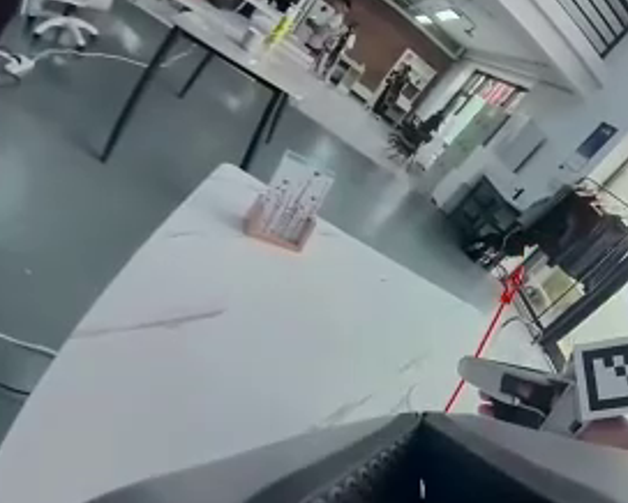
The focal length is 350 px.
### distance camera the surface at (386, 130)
Approximately 5.45 m.

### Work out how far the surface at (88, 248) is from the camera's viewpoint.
1.33 m.

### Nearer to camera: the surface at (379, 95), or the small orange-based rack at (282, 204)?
I'd say the small orange-based rack at (282, 204).

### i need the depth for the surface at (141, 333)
Close to 0.36 m.

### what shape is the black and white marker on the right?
square

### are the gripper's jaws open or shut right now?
it's hard to tell, since the jaws aren't clearly in view.

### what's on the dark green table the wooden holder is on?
the table is actually white, with grey veins

